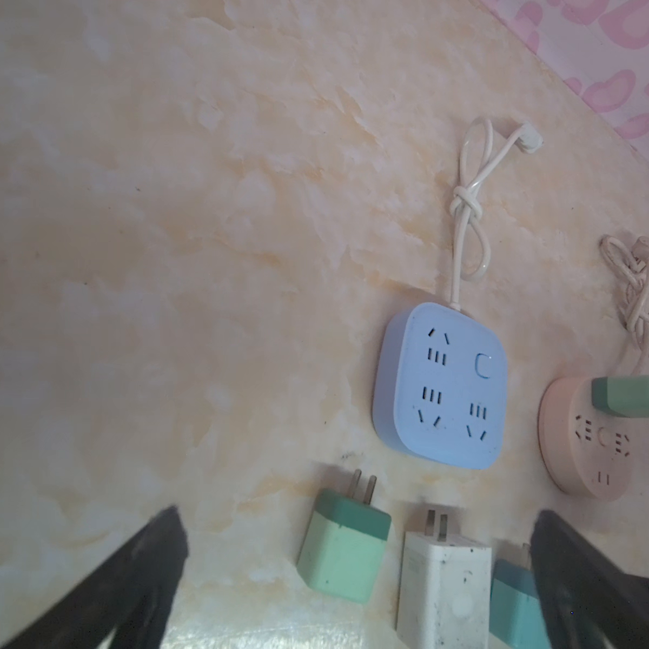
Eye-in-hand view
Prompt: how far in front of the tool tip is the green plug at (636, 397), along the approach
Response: 17.3 cm

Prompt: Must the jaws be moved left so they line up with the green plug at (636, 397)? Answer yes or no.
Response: No

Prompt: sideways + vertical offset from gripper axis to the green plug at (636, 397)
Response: 23.2 cm right, 9.3 cm down

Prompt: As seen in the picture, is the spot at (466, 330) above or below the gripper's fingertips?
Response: Above

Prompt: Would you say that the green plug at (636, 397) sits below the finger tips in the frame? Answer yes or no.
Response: No

